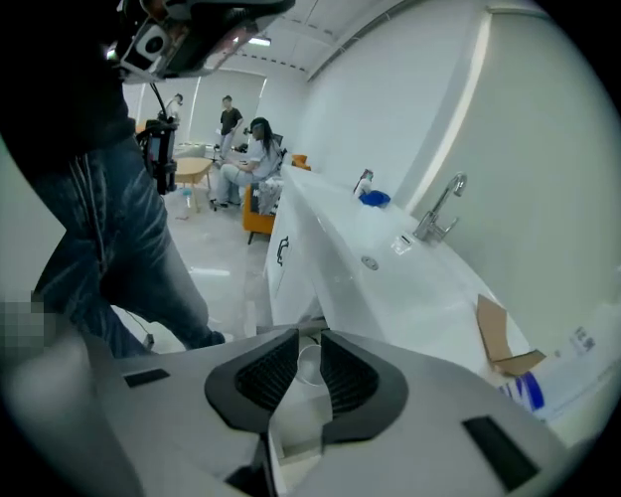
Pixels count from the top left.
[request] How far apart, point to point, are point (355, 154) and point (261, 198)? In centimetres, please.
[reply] around 77.1 centimetres
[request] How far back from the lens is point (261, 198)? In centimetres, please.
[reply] around 106.8 centimetres
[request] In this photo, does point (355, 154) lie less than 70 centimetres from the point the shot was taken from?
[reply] no
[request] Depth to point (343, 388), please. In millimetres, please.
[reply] around 69 millimetres
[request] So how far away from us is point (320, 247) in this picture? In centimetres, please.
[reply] around 23.4 centimetres
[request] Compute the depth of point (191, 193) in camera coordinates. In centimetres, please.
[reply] around 166.3 centimetres
